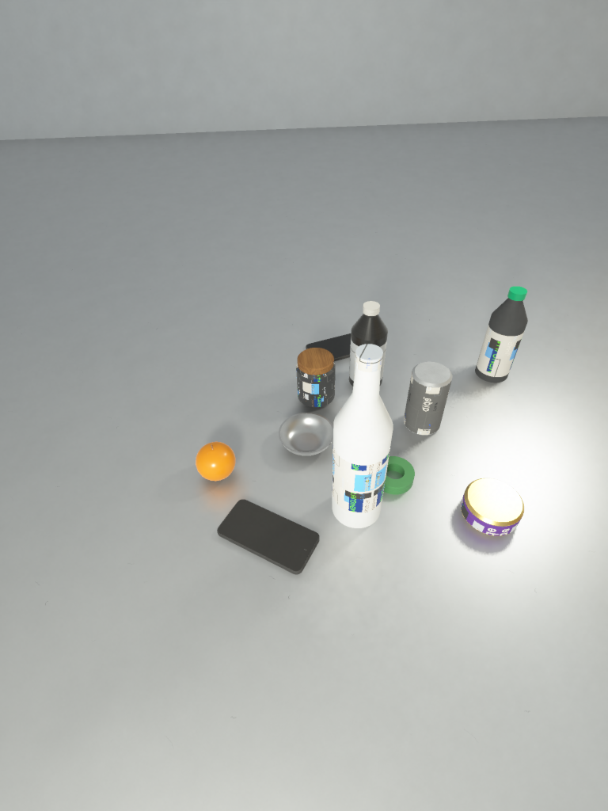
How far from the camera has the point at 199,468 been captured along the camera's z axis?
0.716m

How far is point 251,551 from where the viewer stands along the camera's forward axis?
64.7cm

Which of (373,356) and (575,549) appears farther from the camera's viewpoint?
(575,549)

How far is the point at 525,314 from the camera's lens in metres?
0.815

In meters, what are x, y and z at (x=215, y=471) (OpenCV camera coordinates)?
(-0.140, 0.105, 0.711)

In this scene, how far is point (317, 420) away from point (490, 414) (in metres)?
0.326

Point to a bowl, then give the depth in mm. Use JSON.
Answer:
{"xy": [306, 433], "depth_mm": 813}

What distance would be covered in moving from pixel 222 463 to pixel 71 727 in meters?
0.365

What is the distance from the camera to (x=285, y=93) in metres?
2.414

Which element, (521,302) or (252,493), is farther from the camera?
(521,302)

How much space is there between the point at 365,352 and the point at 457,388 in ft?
1.532

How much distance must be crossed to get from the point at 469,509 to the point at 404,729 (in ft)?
0.963

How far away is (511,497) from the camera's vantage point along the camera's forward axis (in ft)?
2.177

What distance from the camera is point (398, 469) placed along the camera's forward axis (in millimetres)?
743

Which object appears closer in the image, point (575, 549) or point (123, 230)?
point (575, 549)

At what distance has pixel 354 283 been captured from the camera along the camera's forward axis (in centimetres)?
121.6

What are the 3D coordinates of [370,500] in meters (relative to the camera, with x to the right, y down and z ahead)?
(0.093, 0.133, 0.628)

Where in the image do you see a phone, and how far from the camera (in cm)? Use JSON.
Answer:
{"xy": [269, 536], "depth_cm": 66.0}

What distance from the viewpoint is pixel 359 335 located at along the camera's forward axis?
0.820 meters
